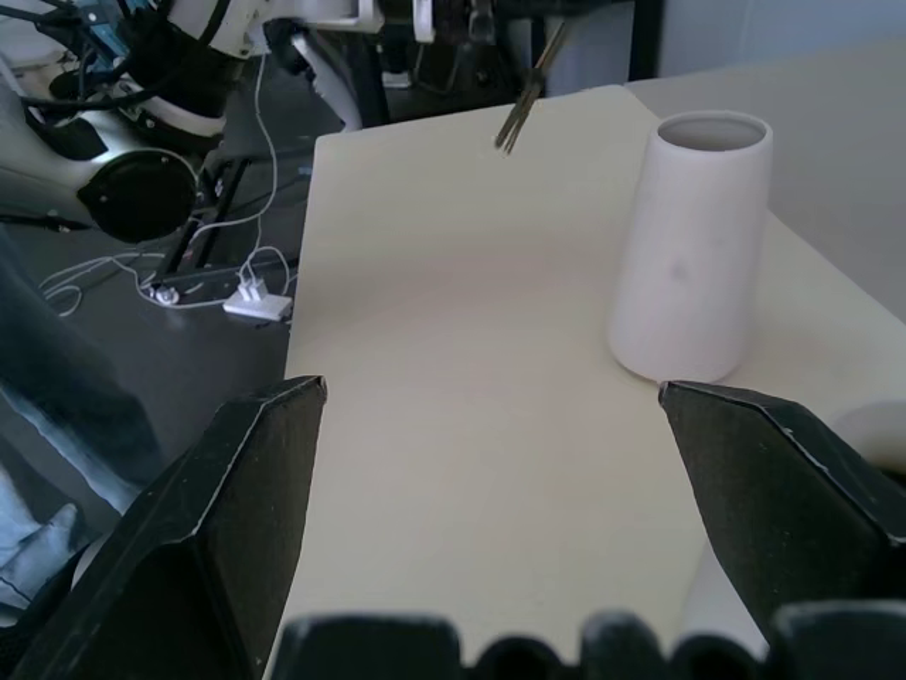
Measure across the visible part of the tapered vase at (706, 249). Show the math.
True span ≈ 6.9 cm
Edge pixels: (629, 233), (759, 260)
Span in pixels = √((759 − 629)² + (260 − 233)²) = 133 px
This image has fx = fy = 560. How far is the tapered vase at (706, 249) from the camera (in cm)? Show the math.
Depth = focal length × true span ÷ span in pixels = 560 × 6.9 ÷ 133 = 29.1 cm
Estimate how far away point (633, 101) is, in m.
0.69
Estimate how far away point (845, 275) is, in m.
0.39
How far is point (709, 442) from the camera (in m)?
0.09
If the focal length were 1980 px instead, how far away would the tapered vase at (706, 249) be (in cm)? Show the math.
Depth = focal length × true span ÷ span in pixels = 1980 × 6.9 ÷ 133 = 102.7 cm
